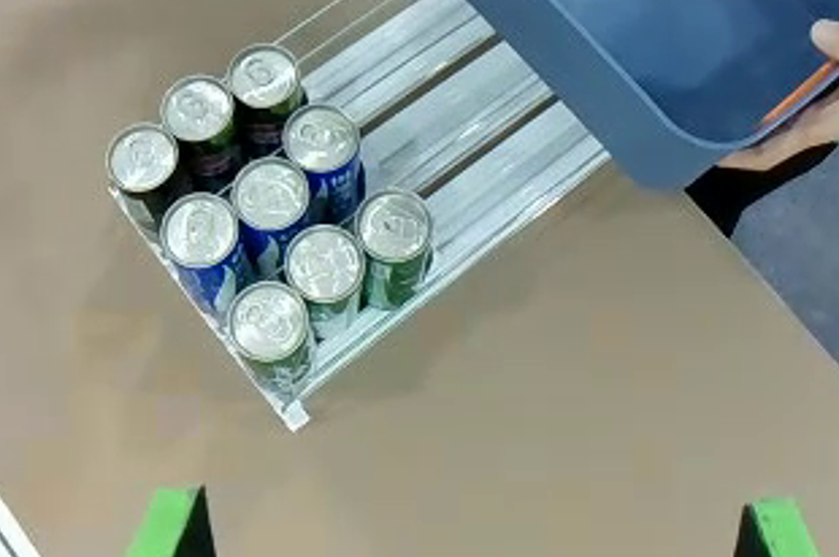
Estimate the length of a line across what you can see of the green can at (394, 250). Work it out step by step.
Real size: about 4.4 cm
Edge pixels: (364, 250), (431, 250)
Apparent size = 431 - 364 = 67 px
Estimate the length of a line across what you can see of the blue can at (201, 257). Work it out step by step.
Real size: about 4.7 cm
Edge pixels: (176, 270), (239, 239)
Apparent size = sqrt((239 - 176)^2 + (270 - 239)^2) = 70 px
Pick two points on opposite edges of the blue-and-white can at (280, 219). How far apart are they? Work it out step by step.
Real size: about 4.4 cm
Edge pixels: (239, 219), (307, 219)
Apparent size = 307 - 239 = 68 px
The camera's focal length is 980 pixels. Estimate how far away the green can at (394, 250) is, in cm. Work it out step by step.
Depth = focal length * real size / apparent size = 980 * 4.4 / 67 = 64.4 cm
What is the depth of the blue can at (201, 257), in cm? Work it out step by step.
Depth = focal length * real size / apparent size = 980 * 4.7 / 70 = 65.8 cm
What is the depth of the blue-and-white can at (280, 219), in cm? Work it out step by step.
Depth = focal length * real size / apparent size = 980 * 4.4 / 68 = 63.4 cm
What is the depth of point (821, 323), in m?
1.75
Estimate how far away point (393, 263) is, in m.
0.64
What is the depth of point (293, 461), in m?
0.72
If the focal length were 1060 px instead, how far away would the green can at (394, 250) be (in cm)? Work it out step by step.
Depth = focal length * real size / apparent size = 1060 * 4.4 / 67 = 69.6 cm
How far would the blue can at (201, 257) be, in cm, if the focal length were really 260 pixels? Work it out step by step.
Depth = focal length * real size / apparent size = 260 * 4.7 / 70 = 17.5 cm
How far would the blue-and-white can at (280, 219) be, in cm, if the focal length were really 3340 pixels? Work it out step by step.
Depth = focal length * real size / apparent size = 3340 * 4.4 / 68 = 216.1 cm
